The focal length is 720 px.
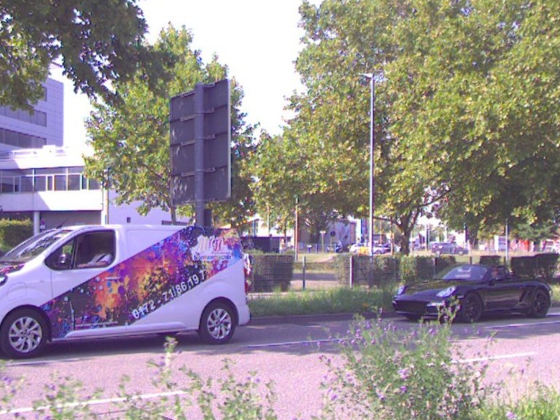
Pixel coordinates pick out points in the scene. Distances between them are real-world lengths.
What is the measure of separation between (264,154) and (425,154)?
394 inches

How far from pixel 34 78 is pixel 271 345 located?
11.1 meters

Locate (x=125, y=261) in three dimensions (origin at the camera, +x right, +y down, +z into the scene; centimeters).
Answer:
(-234, 75, 1067)

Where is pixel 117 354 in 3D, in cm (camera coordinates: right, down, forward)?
(-227, 193, 981)

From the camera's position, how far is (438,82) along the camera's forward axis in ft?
97.7

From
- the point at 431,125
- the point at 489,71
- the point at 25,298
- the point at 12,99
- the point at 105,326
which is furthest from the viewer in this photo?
the point at 431,125

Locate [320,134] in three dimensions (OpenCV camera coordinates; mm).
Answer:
(2046, -3893, 39930)

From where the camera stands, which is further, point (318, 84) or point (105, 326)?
point (318, 84)

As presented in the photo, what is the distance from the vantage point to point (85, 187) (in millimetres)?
72418

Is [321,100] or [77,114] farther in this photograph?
[77,114]

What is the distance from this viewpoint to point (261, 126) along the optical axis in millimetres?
35702

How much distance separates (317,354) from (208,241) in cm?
272

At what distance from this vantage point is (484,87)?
25.6 metres

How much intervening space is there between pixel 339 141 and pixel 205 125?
17041 millimetres

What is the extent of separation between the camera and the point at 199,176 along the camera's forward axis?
668 inches

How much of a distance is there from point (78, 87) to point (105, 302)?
5.42 m

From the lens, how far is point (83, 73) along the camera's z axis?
16165mm

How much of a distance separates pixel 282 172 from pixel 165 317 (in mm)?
23774

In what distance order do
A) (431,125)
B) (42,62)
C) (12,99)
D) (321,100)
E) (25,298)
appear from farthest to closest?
(321,100) → (431,125) → (42,62) → (12,99) → (25,298)

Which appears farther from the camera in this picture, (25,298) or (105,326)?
(105,326)

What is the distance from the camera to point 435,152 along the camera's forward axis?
2679 centimetres

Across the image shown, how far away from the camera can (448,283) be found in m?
16.3

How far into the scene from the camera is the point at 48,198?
7352 centimetres
